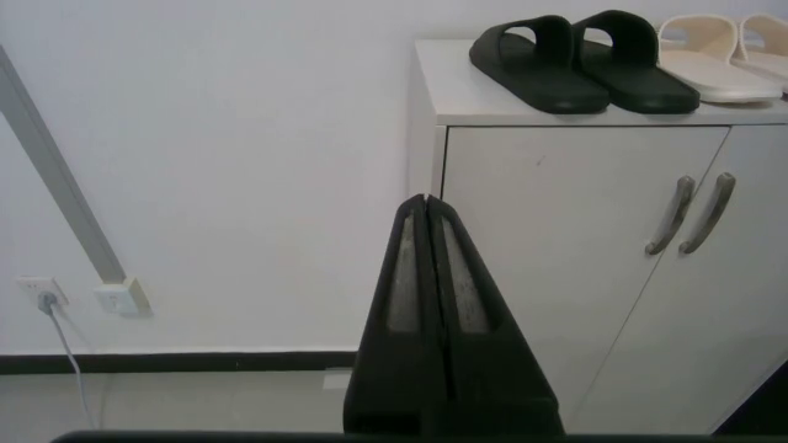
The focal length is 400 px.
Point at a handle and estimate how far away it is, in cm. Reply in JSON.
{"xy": [727, 180], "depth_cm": 34.7}
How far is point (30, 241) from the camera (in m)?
0.698
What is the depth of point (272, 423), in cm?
81.3
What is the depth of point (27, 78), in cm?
54.1
